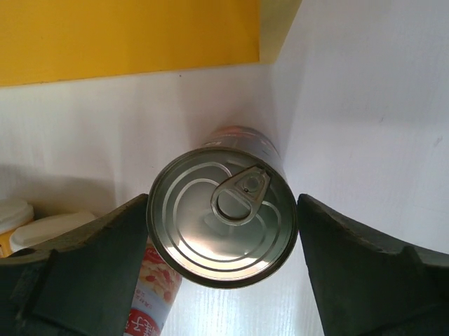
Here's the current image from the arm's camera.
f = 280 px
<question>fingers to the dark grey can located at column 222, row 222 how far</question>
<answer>1.8 centimeters</answer>
